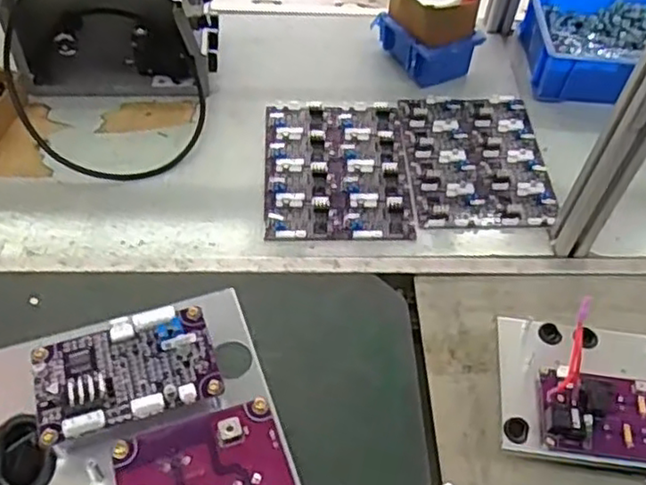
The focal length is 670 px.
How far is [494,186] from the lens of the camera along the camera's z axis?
34.68 inches

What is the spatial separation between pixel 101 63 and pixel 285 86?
0.261 metres

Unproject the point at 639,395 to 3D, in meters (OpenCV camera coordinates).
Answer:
(0.311, 0.150, 0.658)

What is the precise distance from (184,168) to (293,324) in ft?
0.893

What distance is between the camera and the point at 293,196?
855 millimetres

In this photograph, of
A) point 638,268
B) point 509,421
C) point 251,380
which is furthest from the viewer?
point 638,268

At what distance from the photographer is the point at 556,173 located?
0.906 metres

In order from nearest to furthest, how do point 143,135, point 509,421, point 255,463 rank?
point 255,463
point 509,421
point 143,135

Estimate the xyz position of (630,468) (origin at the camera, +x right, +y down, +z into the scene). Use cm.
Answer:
(28.6, 21.0, 62.3)

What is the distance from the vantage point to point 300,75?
39.92 inches

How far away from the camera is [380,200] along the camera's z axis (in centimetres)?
85.7

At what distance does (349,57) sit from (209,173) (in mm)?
329

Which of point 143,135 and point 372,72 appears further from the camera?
point 372,72

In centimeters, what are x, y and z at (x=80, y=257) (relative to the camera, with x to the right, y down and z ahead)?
(-28.2, 1.7, 79.0)

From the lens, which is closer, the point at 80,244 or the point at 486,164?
the point at 80,244

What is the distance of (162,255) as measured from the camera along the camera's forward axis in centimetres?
79.9

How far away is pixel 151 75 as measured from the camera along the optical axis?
38.79 inches

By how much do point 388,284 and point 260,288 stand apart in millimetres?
152

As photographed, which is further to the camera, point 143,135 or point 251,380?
point 143,135

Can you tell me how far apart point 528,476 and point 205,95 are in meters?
0.633

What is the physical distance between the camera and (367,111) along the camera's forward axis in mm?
960

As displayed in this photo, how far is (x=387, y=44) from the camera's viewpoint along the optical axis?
40.67 inches

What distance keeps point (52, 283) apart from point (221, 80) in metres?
0.381
